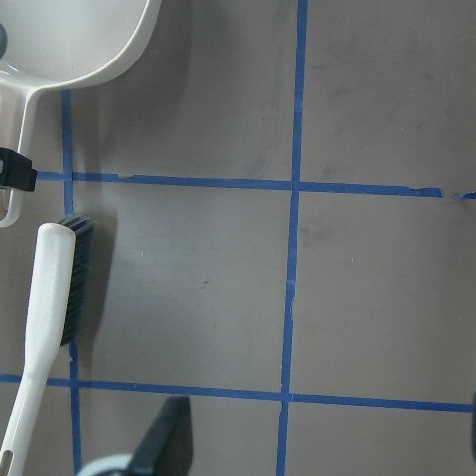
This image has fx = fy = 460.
In camera coordinates, the white brush handle seen at (57,240) has a depth of 44.4cm.
Judging by the wrist camera, the tool tip reaches alignment with the white brush handle seen at (57,240) by moving up.
With the gripper as reference, the white brush handle seen at (57,240) sits to the left.
